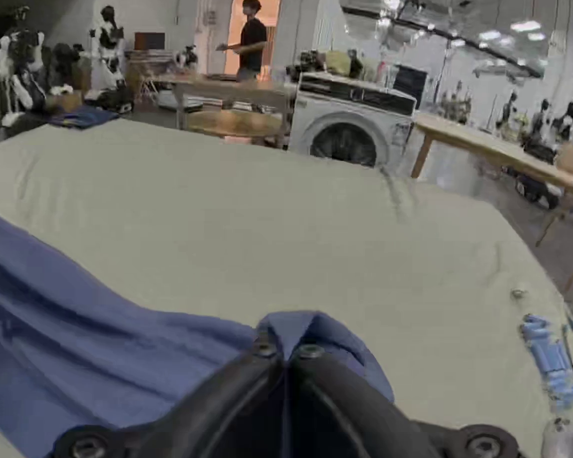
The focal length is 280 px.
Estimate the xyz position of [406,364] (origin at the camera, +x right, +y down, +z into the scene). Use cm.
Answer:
(16.4, 18.8, 34.1)

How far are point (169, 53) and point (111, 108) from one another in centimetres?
292.4

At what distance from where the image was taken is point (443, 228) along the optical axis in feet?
2.25

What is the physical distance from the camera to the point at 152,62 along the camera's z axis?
3.77 meters

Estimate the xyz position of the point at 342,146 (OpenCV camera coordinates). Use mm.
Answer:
(290, -421, 1400)

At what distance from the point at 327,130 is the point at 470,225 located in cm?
87.0

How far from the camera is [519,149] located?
1488 mm

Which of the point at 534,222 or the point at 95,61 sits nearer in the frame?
the point at 534,222

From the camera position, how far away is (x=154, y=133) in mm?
1000

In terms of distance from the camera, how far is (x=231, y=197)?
0.66 m

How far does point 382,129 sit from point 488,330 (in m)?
1.09

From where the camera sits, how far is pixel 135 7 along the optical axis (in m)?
3.68

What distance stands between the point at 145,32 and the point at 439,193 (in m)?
5.57

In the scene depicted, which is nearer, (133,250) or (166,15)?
(133,250)

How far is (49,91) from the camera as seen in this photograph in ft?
7.20

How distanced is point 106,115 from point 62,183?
0.68m

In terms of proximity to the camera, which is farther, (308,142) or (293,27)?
(293,27)

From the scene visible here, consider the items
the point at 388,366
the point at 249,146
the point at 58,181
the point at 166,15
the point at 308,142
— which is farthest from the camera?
the point at 166,15

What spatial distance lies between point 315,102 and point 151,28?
5.30 metres

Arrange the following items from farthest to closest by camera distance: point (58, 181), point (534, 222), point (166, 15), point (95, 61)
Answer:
point (166, 15)
point (95, 61)
point (534, 222)
point (58, 181)

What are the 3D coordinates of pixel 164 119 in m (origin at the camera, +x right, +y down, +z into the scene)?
(-1.550, -1.377, 3.212)

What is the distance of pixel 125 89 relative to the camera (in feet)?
10.18

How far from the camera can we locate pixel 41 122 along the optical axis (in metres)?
1.96
